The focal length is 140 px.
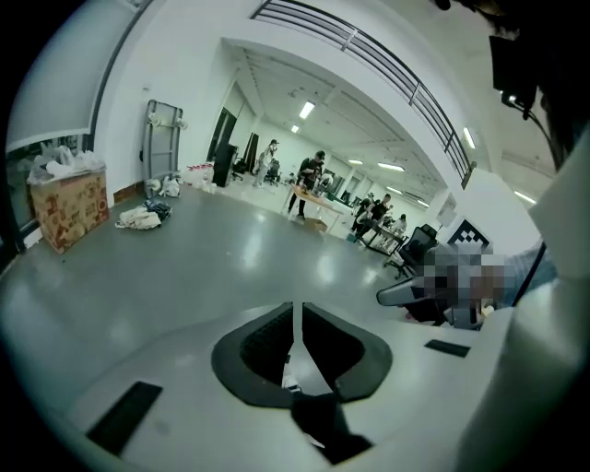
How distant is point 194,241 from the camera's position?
3.395 feet

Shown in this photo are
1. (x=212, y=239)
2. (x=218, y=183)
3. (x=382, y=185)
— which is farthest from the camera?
(x=382, y=185)

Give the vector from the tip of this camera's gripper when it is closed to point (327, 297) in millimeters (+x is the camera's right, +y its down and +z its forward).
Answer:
(240, 502, 1037)

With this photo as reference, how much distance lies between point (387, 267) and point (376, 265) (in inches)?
13.98

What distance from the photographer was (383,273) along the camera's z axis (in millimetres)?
2072

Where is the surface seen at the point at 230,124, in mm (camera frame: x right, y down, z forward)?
(-2059, -3293, 3334)

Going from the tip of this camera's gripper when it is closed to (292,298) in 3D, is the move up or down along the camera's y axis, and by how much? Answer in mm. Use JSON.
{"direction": "down", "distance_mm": 434}

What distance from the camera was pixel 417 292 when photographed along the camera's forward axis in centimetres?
14.7

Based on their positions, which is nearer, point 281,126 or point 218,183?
point 218,183

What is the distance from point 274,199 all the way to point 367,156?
4138 mm

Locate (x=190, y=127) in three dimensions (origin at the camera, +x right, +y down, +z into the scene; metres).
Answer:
(-1.699, -1.662, 1.530)

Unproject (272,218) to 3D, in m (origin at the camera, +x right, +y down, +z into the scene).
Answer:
(-0.423, -0.251, 2.172)

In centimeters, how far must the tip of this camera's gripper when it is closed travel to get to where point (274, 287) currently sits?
100.3

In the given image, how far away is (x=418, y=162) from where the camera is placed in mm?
2796

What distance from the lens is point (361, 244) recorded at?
3064 millimetres

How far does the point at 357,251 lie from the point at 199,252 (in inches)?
93.97

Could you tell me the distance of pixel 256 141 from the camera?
5.311 metres

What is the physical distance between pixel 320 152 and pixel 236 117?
306.4cm

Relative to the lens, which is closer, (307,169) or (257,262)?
(257,262)

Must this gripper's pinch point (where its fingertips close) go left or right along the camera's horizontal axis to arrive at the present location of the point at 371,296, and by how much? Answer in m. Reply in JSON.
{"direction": "right", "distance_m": 0.810}

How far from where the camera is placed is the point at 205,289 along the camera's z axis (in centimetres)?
74.9

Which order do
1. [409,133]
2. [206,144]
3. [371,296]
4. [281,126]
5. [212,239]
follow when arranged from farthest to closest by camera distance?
[281,126]
[206,144]
[409,133]
[371,296]
[212,239]

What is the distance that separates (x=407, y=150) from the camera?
260.0 cm

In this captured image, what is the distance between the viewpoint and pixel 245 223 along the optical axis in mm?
1677

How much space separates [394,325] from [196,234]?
2.098 metres

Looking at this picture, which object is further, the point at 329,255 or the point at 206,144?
the point at 206,144

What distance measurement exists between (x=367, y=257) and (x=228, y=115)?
5009mm
